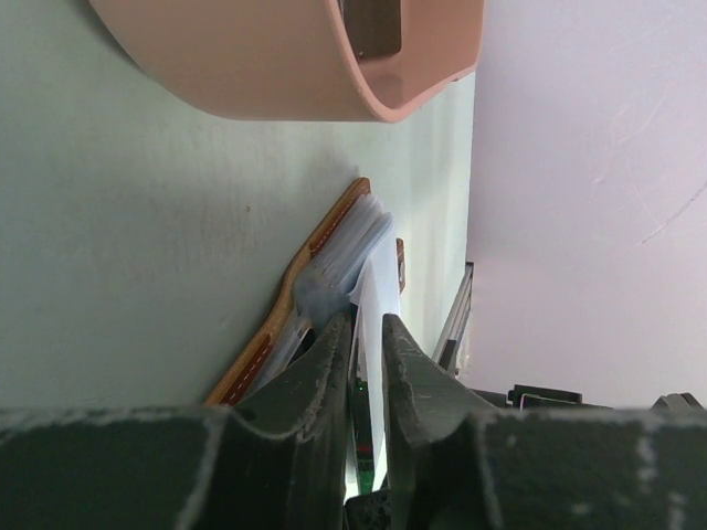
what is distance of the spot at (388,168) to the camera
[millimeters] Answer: 240
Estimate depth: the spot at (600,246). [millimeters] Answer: 646
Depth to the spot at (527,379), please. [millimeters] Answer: 750
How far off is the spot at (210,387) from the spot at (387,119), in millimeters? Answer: 74
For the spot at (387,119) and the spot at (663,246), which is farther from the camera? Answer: spot at (663,246)
